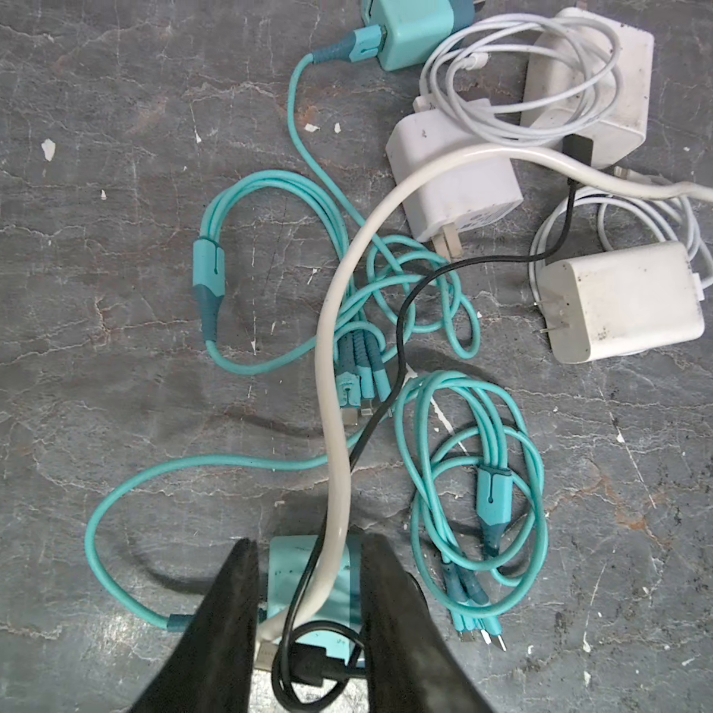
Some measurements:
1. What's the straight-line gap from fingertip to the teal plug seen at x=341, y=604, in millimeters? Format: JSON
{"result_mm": 75}
